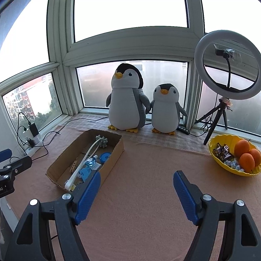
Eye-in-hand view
Input: distance camera the point at (143, 136)
1) 533mm 2) 318mm
Output: 1) 533mm
Input: Is the distance from the camera to the point at (83, 204) smaller than the distance from the camera to the point at (117, 97)?
1) Yes 2) No
Output: 1) Yes
Input: depth from camera for the point at (129, 131)
1) 201mm 2) 339mm 3) 574mm
Output: 3) 574mm
Input: what depth is the box at (114, 162) at
1) 212mm 2) 400mm 3) 1423mm 4) 755mm
Output: 2) 400mm
